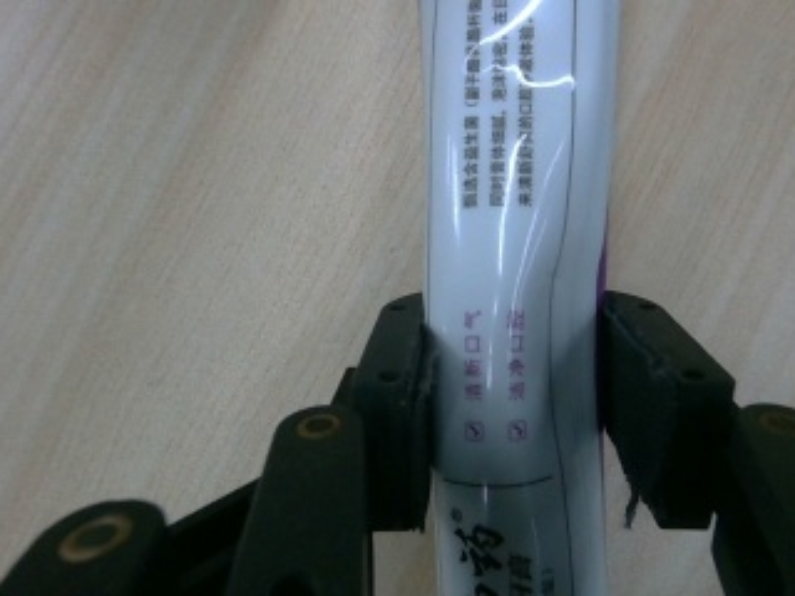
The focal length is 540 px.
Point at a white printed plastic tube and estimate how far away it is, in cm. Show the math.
Pixel: (520, 55)
Endpoints: (426, 298), (597, 298)
Span in pixels = 597 - 426 = 171 px
Actual span ≈ 2.5 cm
Distance = focal length × actual span / span in pixels = 540 × 2.5 / 171 = 7.9 cm
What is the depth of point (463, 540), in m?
0.07
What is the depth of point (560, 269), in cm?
7.5
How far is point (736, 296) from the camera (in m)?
0.11
